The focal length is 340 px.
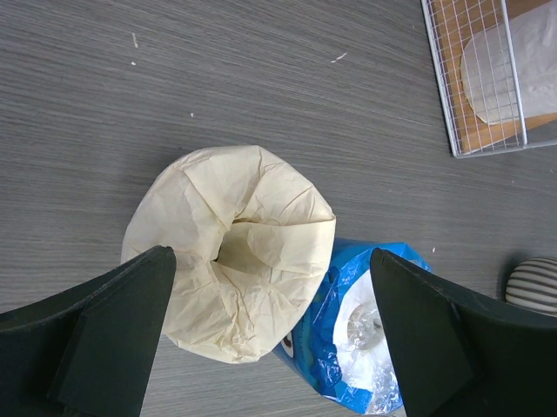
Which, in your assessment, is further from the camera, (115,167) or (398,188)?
(398,188)

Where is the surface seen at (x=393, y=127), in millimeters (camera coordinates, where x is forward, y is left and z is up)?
(364, -122, 89)

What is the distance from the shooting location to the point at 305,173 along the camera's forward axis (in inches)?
12.49

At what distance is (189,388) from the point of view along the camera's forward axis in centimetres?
27.7

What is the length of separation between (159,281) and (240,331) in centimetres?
6.2

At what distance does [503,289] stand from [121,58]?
51.6 cm

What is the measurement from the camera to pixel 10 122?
21.9 cm

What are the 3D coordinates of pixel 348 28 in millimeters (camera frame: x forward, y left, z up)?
(334, -68, 180)

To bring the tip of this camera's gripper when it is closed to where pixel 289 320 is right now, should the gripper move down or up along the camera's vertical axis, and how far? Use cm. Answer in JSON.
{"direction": "down", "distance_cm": 4.2}

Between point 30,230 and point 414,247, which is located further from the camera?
point 414,247

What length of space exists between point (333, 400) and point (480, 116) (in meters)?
0.352

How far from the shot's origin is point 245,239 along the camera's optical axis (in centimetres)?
18.9

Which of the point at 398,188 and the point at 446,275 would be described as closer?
the point at 398,188

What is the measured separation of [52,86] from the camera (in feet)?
0.748

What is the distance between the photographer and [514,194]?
18.21 inches

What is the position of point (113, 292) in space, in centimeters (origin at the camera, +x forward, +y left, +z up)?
(8.9, 4.3, -2.1)

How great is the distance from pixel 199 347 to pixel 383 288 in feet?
0.298

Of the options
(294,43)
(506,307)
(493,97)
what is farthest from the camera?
(493,97)

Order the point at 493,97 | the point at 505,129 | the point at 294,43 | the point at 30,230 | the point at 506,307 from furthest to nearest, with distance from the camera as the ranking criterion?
the point at 505,129, the point at 493,97, the point at 294,43, the point at 30,230, the point at 506,307

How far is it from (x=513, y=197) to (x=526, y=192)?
0.031m

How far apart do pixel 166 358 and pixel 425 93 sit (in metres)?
0.373

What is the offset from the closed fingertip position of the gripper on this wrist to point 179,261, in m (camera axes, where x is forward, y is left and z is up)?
(0.011, 0.043, -0.006)

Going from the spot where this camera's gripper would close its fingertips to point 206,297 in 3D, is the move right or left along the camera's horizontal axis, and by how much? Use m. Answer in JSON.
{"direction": "left", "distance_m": 0.032}

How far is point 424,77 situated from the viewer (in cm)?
38.1

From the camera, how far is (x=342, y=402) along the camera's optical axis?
0.199 m

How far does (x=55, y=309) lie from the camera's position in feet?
0.244

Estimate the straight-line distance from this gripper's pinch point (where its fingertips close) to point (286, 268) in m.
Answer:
0.040
